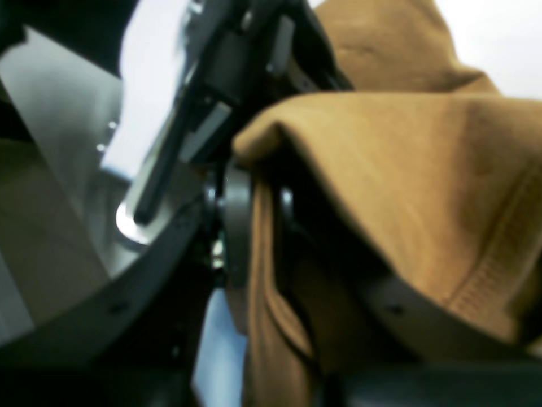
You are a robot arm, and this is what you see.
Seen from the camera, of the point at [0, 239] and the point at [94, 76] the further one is the point at [0, 239].
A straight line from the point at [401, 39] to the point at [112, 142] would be 0.18 m long.
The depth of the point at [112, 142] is 0.20 m.
